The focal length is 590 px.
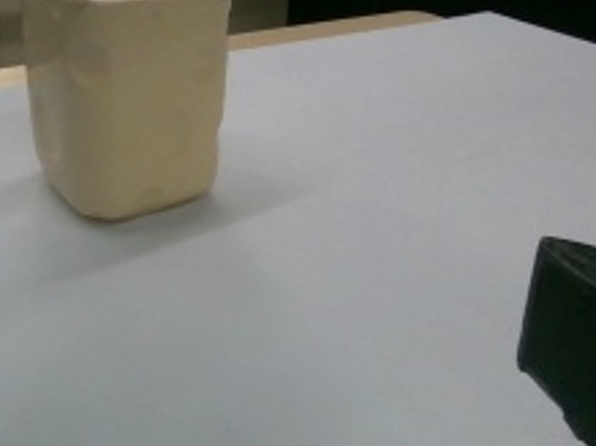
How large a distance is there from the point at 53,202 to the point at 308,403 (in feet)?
0.56

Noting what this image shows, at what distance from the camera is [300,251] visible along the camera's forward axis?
28.9 centimetres

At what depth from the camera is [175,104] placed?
0.871ft

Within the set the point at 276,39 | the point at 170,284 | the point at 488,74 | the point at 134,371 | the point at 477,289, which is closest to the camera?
the point at 134,371

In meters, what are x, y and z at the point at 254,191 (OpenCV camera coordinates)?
(-0.025, -0.017, 0.330)

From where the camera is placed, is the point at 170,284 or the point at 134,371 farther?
the point at 170,284

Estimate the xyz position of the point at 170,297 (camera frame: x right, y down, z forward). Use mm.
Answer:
(-55, 32, 247)

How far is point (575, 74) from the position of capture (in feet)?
1.87

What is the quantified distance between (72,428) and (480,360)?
15.7cm

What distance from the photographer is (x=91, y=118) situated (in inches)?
9.63

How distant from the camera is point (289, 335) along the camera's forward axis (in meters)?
0.24

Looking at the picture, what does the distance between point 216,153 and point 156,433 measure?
0.15m

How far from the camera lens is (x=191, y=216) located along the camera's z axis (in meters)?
0.30

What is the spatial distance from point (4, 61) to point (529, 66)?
1.29 meters

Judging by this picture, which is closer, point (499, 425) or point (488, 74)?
point (499, 425)

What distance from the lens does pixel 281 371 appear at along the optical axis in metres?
0.22

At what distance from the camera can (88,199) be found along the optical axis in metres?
0.27

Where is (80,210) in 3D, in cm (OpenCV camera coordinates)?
(-10.5, -0.6, 27.3)

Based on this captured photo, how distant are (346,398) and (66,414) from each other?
0.324 ft

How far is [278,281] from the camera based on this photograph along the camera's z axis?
268 millimetres

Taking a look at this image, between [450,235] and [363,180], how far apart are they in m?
0.06

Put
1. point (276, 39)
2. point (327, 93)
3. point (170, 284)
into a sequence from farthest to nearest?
point (276, 39) > point (327, 93) > point (170, 284)

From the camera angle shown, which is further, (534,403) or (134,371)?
(534,403)
